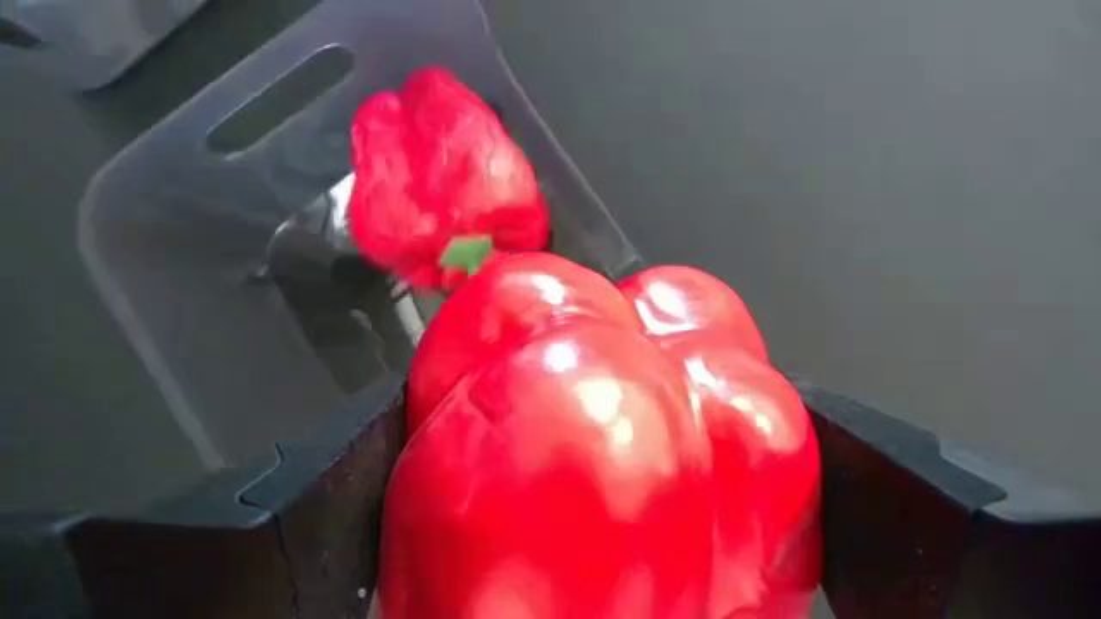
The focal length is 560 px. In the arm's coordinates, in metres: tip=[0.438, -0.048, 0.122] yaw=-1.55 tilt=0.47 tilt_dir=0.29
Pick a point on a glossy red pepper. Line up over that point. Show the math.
Glossy red pepper: at (594, 449)
Going straight down, the gripper lands at: (600, 406)
Offset right in the picture ≈ 0.001 m
Offset up in the picture ≈ -0.001 m
Picture right, in the arm's axes = (cos(yaw), sin(yaw)) = (cos(-1.55), sin(-1.55)) = (0.021, -1.000)
Picture up, in the arm's axes = (-sin(yaw), cos(yaw)) = (1.000, 0.021)
Move = offset right × picture right + offset up × picture up = 0.001 × (0.021, -1.000) + (-0.001) × (1.000, 0.021) = (-0.001, -0.001) m
New position = tip + move = (0.438, -0.048) + (-0.001, -0.001) = (0.437, -0.049) m
Length of the move = √((-0.001)² + (-0.001)²) = 0.001 m
Lined up to begin with (within 0.02 m)? 0.001 < 0.02, so yes
